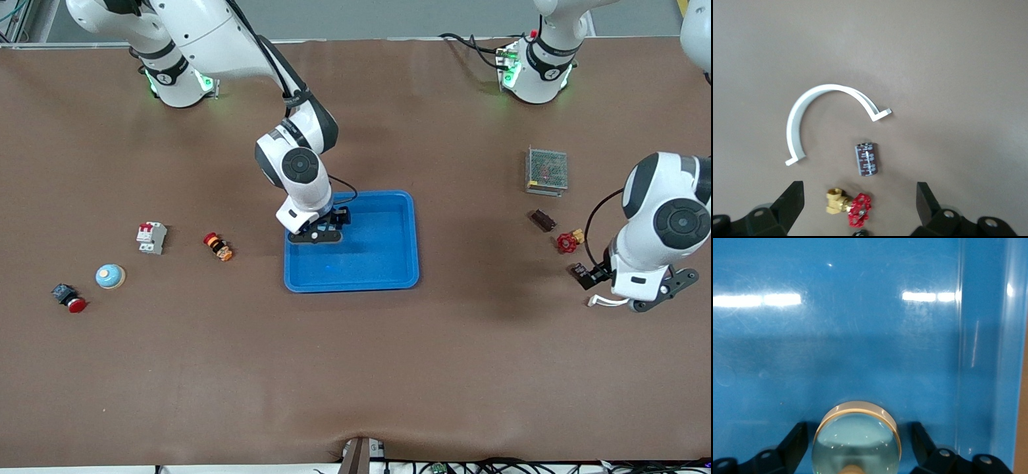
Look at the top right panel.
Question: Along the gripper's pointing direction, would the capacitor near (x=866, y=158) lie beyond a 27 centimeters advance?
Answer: Nope.

